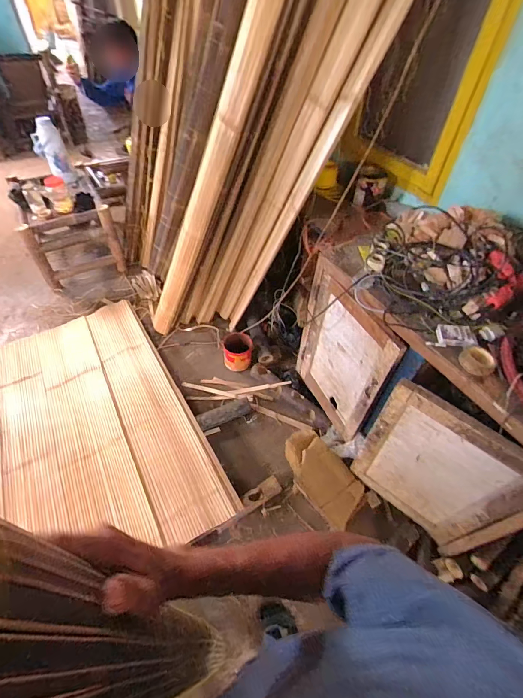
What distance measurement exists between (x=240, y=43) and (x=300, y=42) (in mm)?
266

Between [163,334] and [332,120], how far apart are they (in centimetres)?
131.8

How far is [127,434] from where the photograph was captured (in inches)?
60.37

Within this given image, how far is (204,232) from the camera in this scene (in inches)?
65.11

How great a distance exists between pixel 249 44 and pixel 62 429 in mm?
1686

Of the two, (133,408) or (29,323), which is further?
(29,323)

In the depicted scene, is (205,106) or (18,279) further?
(18,279)

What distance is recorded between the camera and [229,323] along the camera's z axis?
80.54 inches

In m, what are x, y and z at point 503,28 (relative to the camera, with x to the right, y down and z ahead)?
(0.734, -0.971, 1.042)

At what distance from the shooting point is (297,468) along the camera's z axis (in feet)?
4.606

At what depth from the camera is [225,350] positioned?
182.0 cm

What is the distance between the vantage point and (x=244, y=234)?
68.38 inches

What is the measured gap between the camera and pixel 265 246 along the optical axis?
1.742m

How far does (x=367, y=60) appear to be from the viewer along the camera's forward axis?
3.918 ft

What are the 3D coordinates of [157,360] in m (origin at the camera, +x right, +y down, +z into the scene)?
(-0.536, 0.061, 1.774)

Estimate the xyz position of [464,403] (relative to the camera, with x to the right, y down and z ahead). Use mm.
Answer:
(560, 150, 949)

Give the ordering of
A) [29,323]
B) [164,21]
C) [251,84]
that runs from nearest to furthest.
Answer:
[251,84], [164,21], [29,323]

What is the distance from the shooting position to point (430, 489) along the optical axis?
114.3 centimetres

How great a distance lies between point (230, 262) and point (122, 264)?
2.951 ft

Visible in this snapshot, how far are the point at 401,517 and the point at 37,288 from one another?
95.05 inches

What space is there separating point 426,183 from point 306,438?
1204 millimetres

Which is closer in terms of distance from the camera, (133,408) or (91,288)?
(133,408)

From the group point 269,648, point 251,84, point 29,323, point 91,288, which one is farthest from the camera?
point 91,288
